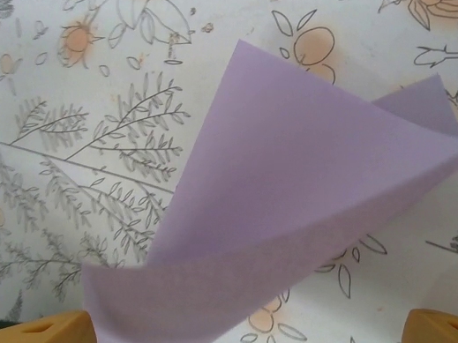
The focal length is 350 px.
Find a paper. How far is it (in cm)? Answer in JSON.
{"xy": [289, 219], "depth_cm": 11.2}
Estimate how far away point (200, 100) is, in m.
0.125
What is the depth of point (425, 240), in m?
0.098
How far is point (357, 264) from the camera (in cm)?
10.7
